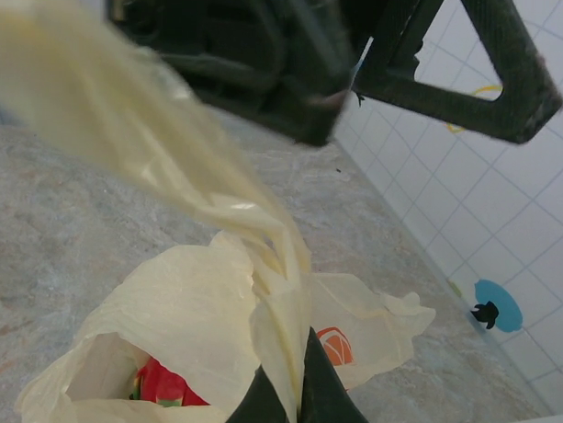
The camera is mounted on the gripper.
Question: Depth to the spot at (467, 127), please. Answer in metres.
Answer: 0.114

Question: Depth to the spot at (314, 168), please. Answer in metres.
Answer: 0.761

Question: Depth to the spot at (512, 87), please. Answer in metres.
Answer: 0.100

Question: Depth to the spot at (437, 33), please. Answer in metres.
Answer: 0.624

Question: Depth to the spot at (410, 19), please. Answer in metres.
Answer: 0.129

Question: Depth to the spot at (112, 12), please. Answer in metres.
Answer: 0.092

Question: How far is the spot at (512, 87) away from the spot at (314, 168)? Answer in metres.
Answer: 0.664

